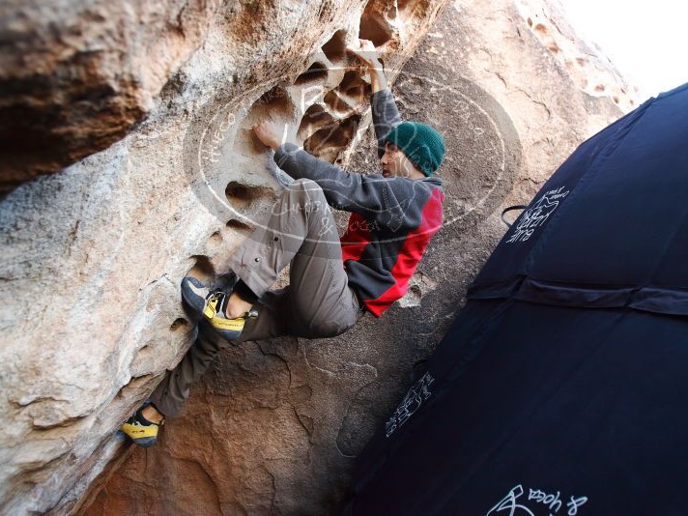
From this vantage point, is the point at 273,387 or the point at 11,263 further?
the point at 273,387

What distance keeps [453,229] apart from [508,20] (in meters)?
1.20

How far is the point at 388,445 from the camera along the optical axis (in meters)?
2.23

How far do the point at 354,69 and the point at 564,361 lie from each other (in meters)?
1.24

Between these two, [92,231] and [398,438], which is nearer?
[92,231]

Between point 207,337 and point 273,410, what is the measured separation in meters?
0.68

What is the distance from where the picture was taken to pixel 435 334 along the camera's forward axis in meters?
2.63

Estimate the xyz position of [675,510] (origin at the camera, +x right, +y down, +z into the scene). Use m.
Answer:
(0.63, 0.48, 1.07)

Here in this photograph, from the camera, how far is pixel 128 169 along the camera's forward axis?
1.29 metres

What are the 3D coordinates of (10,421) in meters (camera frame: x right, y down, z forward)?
(-0.77, 0.38, 1.33)

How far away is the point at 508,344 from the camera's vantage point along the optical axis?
1.89 meters

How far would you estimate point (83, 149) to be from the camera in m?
0.93

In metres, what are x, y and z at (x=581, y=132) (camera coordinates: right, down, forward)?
(1.29, -0.68, 3.09)

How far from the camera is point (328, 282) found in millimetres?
1826

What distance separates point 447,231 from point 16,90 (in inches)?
84.1

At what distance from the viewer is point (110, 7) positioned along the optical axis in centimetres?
77

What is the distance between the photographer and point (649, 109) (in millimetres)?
2238

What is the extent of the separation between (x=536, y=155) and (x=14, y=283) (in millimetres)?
2520

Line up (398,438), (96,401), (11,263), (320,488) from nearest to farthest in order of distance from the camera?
(11,263)
(96,401)
(398,438)
(320,488)

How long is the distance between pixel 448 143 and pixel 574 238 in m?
0.93

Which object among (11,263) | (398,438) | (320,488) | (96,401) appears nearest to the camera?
(11,263)

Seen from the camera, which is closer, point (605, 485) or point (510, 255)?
point (605, 485)

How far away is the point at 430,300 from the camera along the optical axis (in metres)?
2.64
